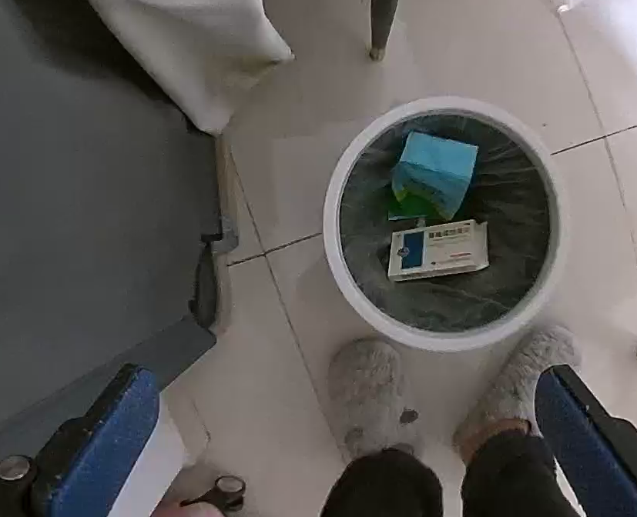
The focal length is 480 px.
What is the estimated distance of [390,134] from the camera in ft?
1.465

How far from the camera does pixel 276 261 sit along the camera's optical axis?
0.709m

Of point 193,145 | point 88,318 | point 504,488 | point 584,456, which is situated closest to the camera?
point 584,456

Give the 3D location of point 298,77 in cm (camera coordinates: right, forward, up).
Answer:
(-3.2, 67.6, 27.3)

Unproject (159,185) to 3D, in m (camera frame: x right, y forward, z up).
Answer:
(-0.179, 0.503, 0.079)

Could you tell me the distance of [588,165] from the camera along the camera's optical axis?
0.655 meters

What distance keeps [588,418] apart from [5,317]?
31.8 centimetres

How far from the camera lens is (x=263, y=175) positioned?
69.6 centimetres

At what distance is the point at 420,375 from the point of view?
0.702m

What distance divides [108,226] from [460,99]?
351mm

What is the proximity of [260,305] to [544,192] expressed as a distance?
447 mm

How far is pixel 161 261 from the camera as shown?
520 mm

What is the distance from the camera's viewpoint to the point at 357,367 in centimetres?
68.8

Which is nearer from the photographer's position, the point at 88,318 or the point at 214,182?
the point at 88,318

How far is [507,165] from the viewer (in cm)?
46.8

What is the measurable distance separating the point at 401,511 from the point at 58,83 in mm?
555

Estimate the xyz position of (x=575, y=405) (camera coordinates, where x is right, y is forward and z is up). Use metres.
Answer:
(0.054, 0.087, -0.032)

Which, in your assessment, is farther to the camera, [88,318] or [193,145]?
[193,145]

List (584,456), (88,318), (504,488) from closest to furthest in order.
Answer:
(584,456)
(88,318)
(504,488)

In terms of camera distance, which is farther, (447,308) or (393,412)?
(393,412)

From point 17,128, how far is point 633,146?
82.8 centimetres

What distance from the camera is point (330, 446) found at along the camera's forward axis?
736 millimetres

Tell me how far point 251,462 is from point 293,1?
2.492 feet
